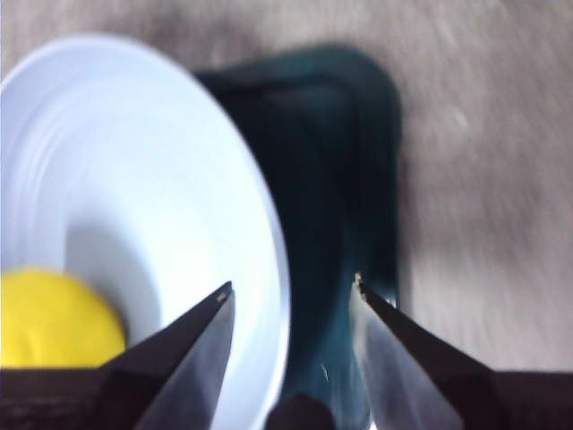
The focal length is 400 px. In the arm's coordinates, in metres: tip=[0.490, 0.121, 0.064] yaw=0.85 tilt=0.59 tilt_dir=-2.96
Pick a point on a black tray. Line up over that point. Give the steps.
Black tray: at (315, 112)
Where the gripper would land: (339, 290)
Error right in the picture: about -0.007 m
Error up in the picture: about 0.067 m
Picture right, in the arm's axes = (cos(yaw), sin(yaw)) = (cos(0.85), sin(0.85)) = (0.660, 0.751)
Picture up, in the arm's axes = (-sin(yaw), cos(yaw)) = (-0.751, 0.660)
Move = error right * picture right + error up * picture up = -0.007 * (0.660, 0.751) + 0.067 * (-0.751, 0.660) = (-0.055, 0.039) m
Goal = tip + move = (0.490, 0.121) + (-0.055, 0.039) = (0.435, 0.160) m
Distance to move = sqrt((-0.055)^2 + 0.039^2) = 0.067 m
Lined up before the move (within 0.02 m)? 0.067 >= 0.02, so no
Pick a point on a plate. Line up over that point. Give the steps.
Plate: at (136, 193)
Where the gripper would land: (339, 290)
Error right in the picture: about -0.097 m
Error up in the picture: about 0.037 m
Picture right, in the arm's axes = (cos(yaw), sin(yaw)) = (cos(0.85), sin(0.85)) = (0.660, 0.751)
Picture up, in the arm's axes = (-sin(yaw), cos(yaw)) = (-0.751, 0.660)
Move = error right * picture right + error up * picture up = -0.097 * (0.660, 0.751) + 0.037 * (-0.751, 0.660) = (-0.092, -0.048) m
Goal = tip + move = (0.490, 0.121) + (-0.092, -0.048) = (0.398, 0.073) m
Distance to move = sqrt((-0.092)^2 + (-0.048)^2) = 0.104 m
Lined up before the move (within 0.02 m)? 0.104 >= 0.02, so no
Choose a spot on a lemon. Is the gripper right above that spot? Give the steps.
Lemon: at (58, 324)
Where the gripper would land: (339, 290)
Error right in the picture: about -0.120 m
Error up in the picture: about -0.023 m
Picture right, in the arm's axes = (cos(yaw), sin(yaw)) = (cos(0.85), sin(0.85)) = (0.660, 0.751)
Picture up, in the arm's axes = (-sin(yaw), cos(yaw)) = (-0.751, 0.660)
Move = error right * picture right + error up * picture up = -0.120 * (0.660, 0.751) + (-0.023) * (-0.751, 0.660) = (-0.062, -0.105) m
Goal = tip + move = (0.490, 0.121) + (-0.062, -0.105) = (0.428, 0.016) m
Distance to move = sqrt((-0.062)^2 + (-0.105)^2) = 0.122 m
Lined up (within 0.02 m)? 0.122 >= 0.02, so no
